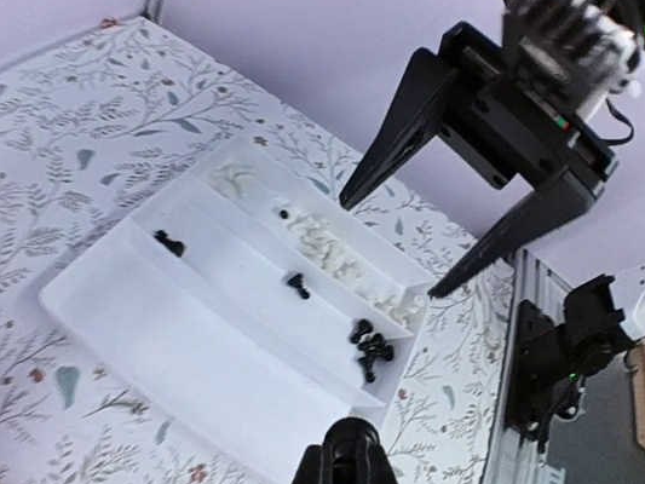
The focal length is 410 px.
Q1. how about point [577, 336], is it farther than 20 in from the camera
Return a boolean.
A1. False

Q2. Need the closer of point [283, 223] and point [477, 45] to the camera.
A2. Point [477, 45]

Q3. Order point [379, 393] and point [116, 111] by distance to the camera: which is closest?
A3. Point [379, 393]

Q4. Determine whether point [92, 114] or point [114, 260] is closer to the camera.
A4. Point [114, 260]

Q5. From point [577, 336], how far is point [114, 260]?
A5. Approx. 17.7 in

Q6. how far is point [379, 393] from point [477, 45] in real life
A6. Approx. 11.2 in

